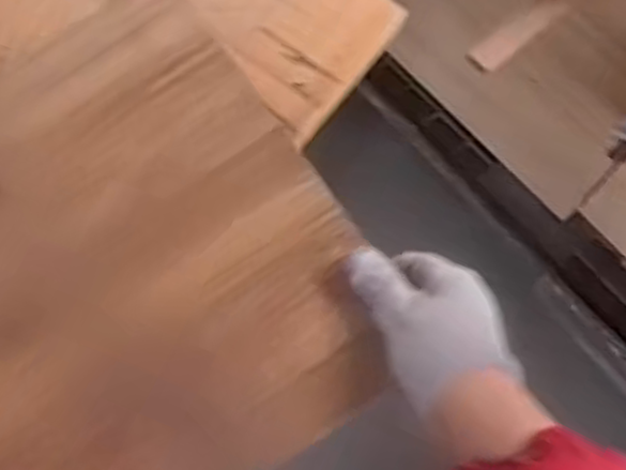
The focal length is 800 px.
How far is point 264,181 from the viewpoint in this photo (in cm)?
52.0

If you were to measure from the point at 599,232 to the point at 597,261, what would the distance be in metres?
0.046

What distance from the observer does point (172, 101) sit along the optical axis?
0.549 m

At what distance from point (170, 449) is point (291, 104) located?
271 mm

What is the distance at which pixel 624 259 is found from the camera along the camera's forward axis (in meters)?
1.213

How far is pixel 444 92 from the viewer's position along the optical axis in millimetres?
1273

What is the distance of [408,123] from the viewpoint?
1314 millimetres

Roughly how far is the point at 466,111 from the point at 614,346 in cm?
43.2

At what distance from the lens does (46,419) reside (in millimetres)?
498

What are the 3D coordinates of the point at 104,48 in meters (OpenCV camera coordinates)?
(-0.149, -0.131, 0.572)

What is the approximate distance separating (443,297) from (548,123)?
2.658ft

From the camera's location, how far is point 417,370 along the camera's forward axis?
44.1 centimetres

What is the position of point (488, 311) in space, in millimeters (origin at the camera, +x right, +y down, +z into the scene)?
(104, 46, 474)

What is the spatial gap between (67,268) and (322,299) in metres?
0.172

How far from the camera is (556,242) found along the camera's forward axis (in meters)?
1.257

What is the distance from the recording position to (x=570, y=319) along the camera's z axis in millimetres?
1260

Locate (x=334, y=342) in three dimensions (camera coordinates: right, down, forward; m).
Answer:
(0.013, 0.067, 0.490)

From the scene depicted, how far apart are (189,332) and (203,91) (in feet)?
0.546
